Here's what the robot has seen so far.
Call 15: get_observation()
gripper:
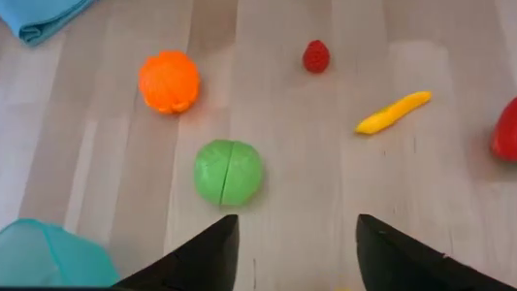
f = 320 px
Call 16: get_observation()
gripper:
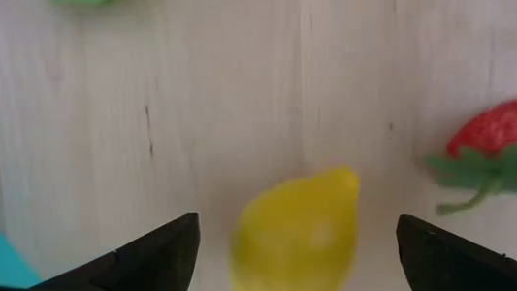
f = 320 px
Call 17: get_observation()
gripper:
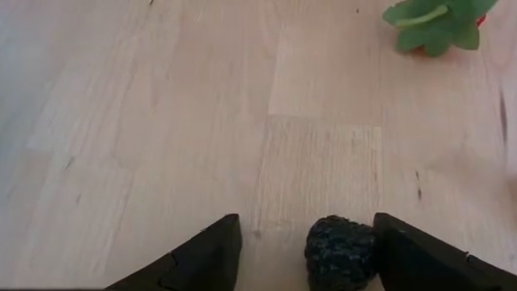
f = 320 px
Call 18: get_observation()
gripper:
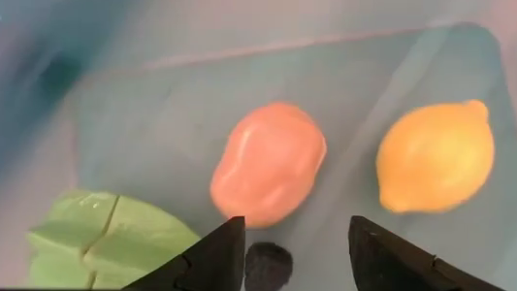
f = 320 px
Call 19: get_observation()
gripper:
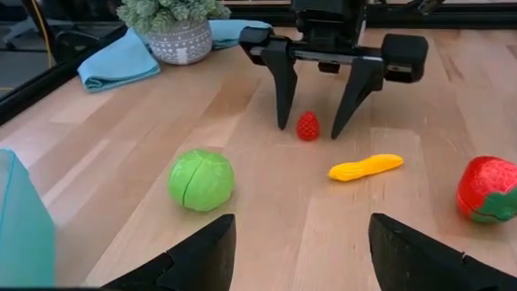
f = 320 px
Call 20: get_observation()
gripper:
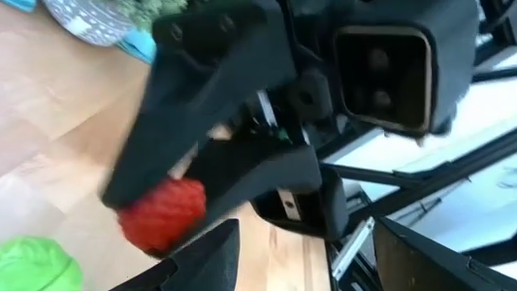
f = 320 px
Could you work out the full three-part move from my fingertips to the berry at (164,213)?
left by 4.4 cm, up by 0.9 cm and back by 0.6 cm
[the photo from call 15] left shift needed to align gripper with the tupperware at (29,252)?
yes
